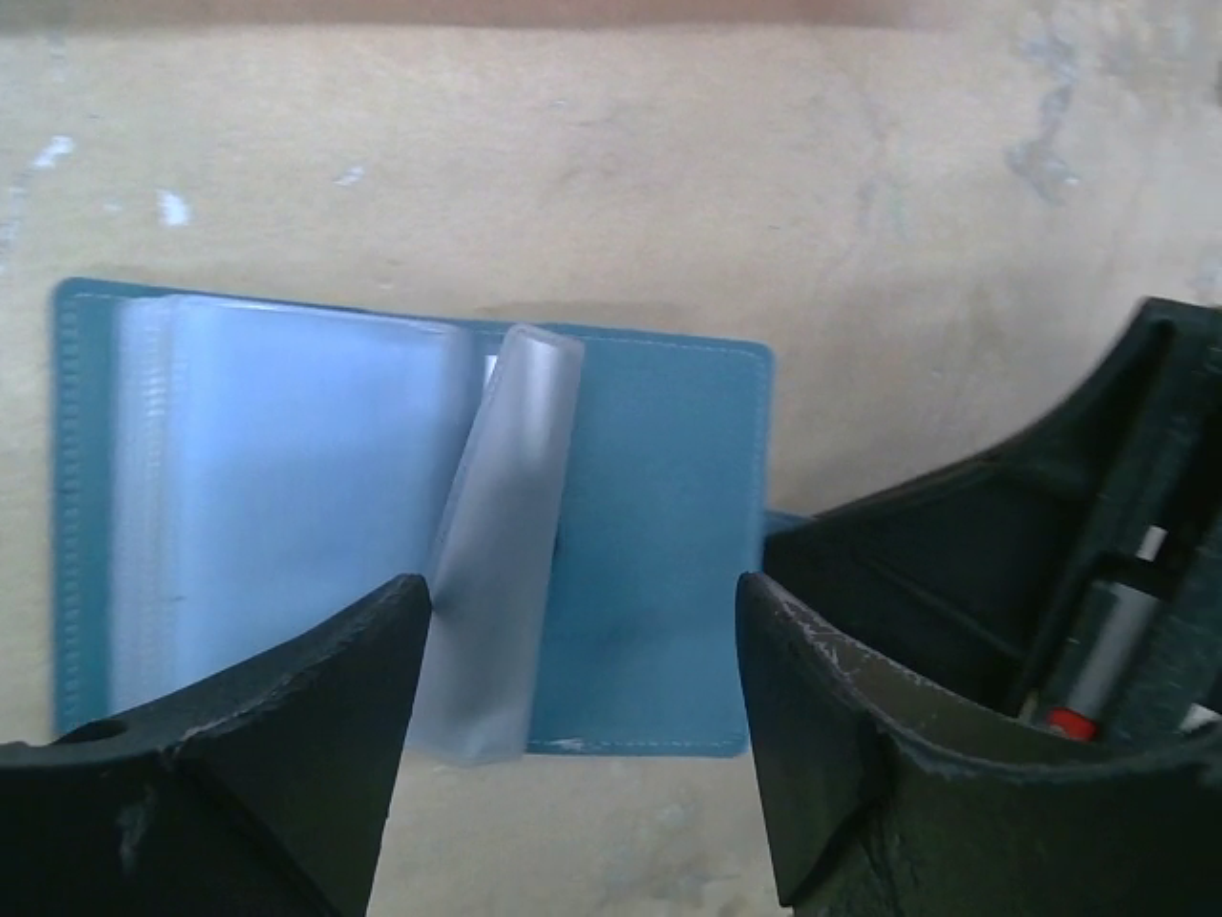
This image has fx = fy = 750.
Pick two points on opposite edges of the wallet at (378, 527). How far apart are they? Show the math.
Real size ≈ 16.0 cm
Endpoints: (53, 503), (758, 557)
Size in pixels = √((758 - 53)² + (557 - 503)²) = 707 px
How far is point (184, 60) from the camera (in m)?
0.152
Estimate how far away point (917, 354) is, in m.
0.245
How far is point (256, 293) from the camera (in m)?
0.162
